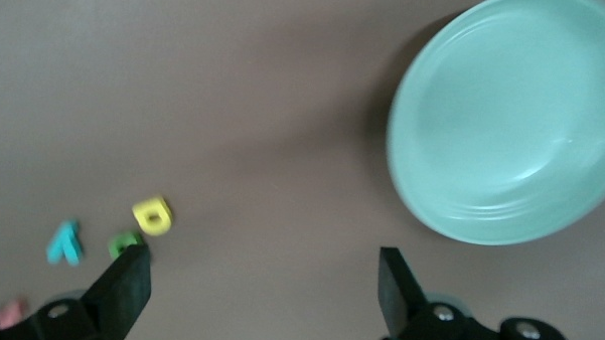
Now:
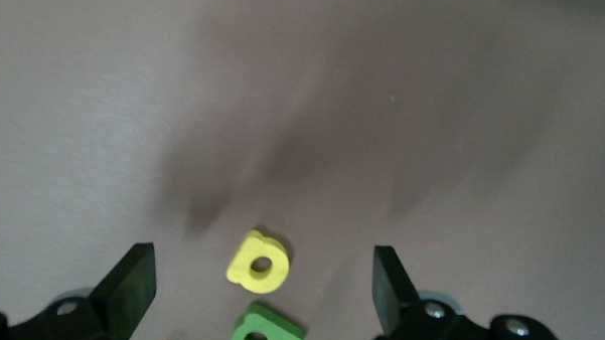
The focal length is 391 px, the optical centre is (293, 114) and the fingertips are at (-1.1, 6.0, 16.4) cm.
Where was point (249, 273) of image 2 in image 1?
[146, 221]
